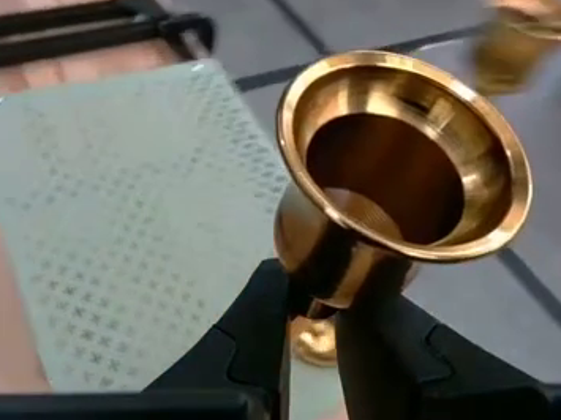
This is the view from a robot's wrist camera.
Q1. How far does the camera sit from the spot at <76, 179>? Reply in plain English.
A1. Relative to the camera, the spot at <76, 179> sits at a depth of 52.6 cm.

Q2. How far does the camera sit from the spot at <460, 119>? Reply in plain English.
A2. Relative to the camera, the spot at <460, 119> sits at a depth of 8.9 cm.

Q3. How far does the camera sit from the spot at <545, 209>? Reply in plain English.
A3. Relative to the camera, the spot at <545, 209> sits at a depth of 196.7 cm.

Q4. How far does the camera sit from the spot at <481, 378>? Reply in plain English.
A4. Relative to the camera, the spot at <481, 378> sits at a depth of 6.2 cm.

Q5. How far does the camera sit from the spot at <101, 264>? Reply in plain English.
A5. Relative to the camera, the spot at <101, 264> sits at a depth of 47.9 cm.

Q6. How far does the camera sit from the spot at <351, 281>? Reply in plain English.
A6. Relative to the camera, the spot at <351, 281> sits at a depth of 8.2 cm.

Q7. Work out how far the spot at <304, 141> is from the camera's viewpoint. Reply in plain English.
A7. The spot at <304, 141> has a depth from the camera of 8.5 cm.

